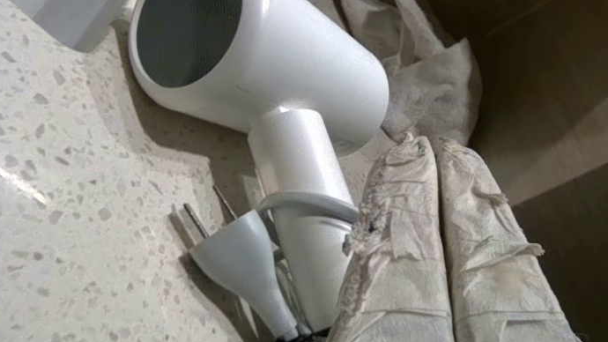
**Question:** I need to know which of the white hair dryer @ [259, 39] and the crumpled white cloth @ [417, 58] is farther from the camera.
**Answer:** the crumpled white cloth

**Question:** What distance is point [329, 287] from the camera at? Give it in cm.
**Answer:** roughly 21.5 cm

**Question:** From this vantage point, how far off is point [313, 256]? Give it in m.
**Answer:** roughly 0.215 m

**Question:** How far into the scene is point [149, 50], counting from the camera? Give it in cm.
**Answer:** roughly 23.3 cm

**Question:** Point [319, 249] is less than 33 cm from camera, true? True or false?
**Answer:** true

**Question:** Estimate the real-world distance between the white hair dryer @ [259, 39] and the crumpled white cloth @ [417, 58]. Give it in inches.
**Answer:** roughly 12.4 in

